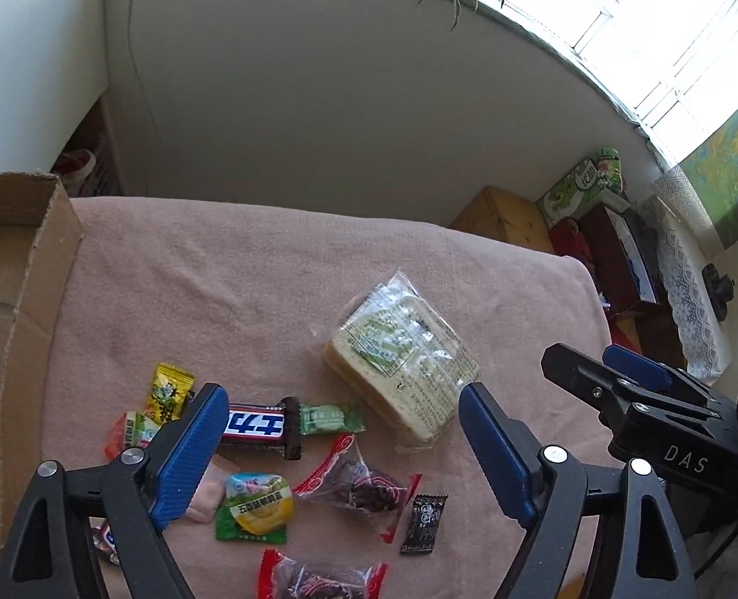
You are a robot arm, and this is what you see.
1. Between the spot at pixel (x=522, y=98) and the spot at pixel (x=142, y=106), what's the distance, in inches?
29.9 inches
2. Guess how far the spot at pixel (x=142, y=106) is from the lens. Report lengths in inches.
17.8 inches
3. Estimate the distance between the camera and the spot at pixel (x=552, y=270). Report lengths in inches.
14.8 inches
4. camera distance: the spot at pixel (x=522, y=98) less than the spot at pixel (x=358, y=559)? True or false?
false
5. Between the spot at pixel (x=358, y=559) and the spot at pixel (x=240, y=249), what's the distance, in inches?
9.8 inches
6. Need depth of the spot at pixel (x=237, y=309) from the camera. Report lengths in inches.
8.9 inches
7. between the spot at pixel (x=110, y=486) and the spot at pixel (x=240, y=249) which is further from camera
the spot at pixel (x=240, y=249)
